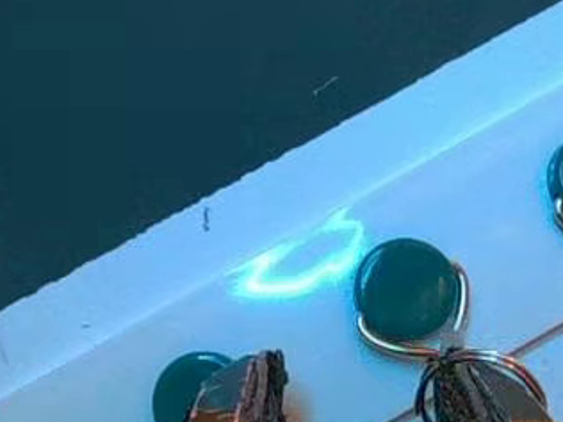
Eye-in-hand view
how far away is pixel <549, 127> from the camera in this shot
In m, please.
Answer: 0.148 metres
how far away is pixel <48, 15> from the camera in this shot
In m, please.
Answer: 0.160 metres
how far away is pixel <205, 193> from the camera in this shot
In m, please.
Answer: 0.149 metres
how far away is pixel <109, 143> from the camera in this shot
In m, please.
Answer: 0.153 metres
